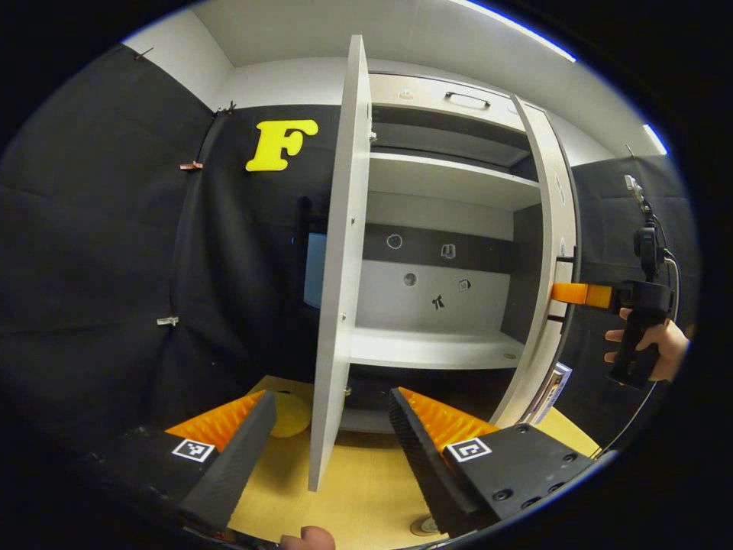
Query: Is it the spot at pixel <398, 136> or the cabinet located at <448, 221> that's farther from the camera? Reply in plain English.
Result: For the spot at pixel <398, 136> versus the cabinet located at <448, 221>, the deeper object is the cabinet located at <448, 221>.
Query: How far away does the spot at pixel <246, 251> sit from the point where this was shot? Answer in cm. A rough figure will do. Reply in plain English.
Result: The spot at pixel <246, 251> appears at a camera distance of 87 cm.
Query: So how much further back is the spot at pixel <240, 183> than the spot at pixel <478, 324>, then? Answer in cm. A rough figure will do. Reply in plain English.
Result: Along the viewing axis, the spot at pixel <240, 183> lies beyond the spot at pixel <478, 324> by 12 cm.
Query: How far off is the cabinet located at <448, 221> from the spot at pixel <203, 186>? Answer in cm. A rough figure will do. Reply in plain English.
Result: The actual distance between the spot at pixel <203, 186> and the cabinet located at <448, 221> is close to 96 cm.
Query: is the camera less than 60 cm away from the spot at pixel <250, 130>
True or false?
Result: false
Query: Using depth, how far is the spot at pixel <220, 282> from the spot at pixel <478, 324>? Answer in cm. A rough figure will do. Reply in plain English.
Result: The distance of the spot at pixel <220, 282> from the spot at pixel <478, 324> is about 98 cm.
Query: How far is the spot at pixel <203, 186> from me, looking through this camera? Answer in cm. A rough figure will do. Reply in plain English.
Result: From the look of it, the spot at pixel <203, 186> is 79 cm from the camera.
